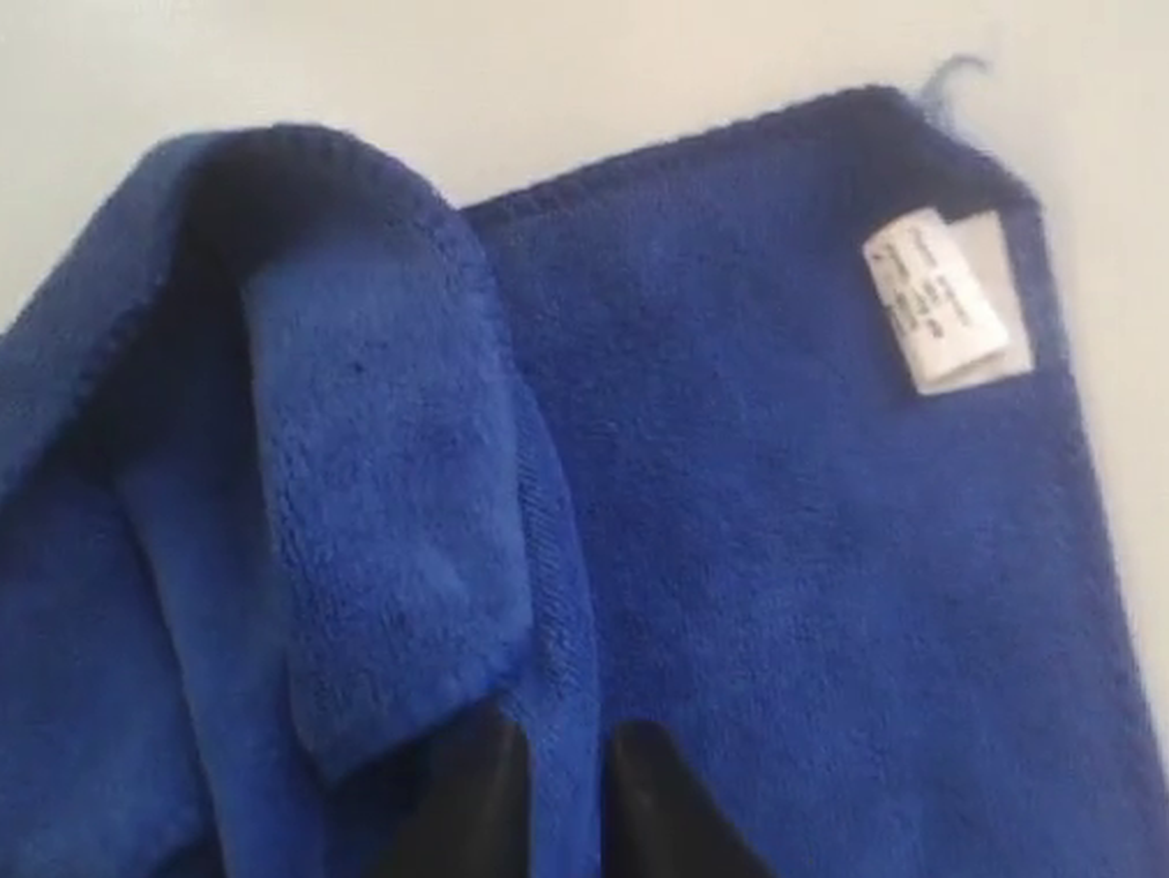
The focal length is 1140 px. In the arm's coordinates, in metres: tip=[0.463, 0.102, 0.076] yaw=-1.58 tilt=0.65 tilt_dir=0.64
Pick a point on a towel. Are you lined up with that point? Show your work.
Towel: at (795, 576)
Going straight down, the gripper lands at: (721, 768)
Offset right in the picture: about 0.012 m
Offset up in the picture: about 0.030 m
Picture right, in the arm's axes = (cos(yaw), sin(yaw)) = (cos(-1.58), sin(-1.58)) = (-0.009, -1.000)
Picture up, in the arm's axes = (-sin(yaw), cos(yaw)) = (1.000, -0.009)
Move = offset right * picture right + offset up * picture up = 0.012 * (-0.009, -1.000) + 0.030 * (1.000, -0.009) = (0.030, -0.012) m
New position = tip + move = (0.463, 0.102) + (0.030, -0.012) = (0.493, 0.090) m
Distance to move = sqrt(0.030^2 + (-0.012)^2) = 0.032 m
Lined up (within 0.02 m)? 0.032 >= 0.02, so no
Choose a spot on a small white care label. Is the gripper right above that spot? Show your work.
Small white care label: at (939, 301)
Going straight down, the gripper lands at: (721, 768)
Offset right in the picture: about 0.034 m
Offset up in the picture: about 0.072 m
Picture right, in the arm's axes = (cos(yaw), sin(yaw)) = (cos(-1.58), sin(-1.58)) = (-0.009, -1.000)
Picture up, in the arm's axes = (-sin(yaw), cos(yaw)) = (1.000, -0.009)
Move = offset right * picture right + offset up * picture up = 0.034 * (-0.009, -1.000) + 0.072 * (1.000, -0.009) = (0.072, -0.035) m
New position = tip + move = (0.463, 0.102) + (0.072, -0.035) = (0.535, 0.067) m
Distance to move = sqrt(0.072^2 + (-0.035)^2) = 0.080 m
Lined up (within 0.02 m)? 0.080 >= 0.02, so no
